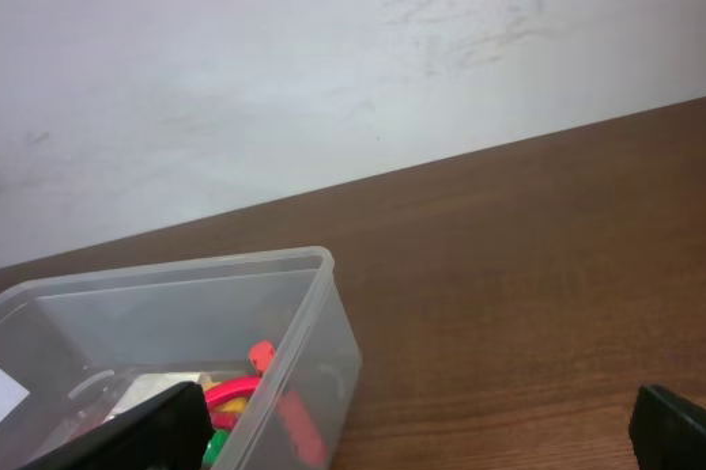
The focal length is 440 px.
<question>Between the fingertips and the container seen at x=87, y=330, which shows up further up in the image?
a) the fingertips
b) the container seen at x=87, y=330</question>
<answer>b</answer>
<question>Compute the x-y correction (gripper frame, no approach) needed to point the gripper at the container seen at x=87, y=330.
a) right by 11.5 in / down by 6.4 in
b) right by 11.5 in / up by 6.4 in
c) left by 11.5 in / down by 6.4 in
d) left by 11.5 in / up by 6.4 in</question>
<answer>c</answer>
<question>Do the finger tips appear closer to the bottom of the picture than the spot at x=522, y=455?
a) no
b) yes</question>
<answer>a</answer>
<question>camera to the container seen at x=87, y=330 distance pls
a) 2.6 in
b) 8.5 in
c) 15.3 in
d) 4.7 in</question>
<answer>c</answer>
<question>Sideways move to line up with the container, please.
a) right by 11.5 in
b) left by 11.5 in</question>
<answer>b</answer>
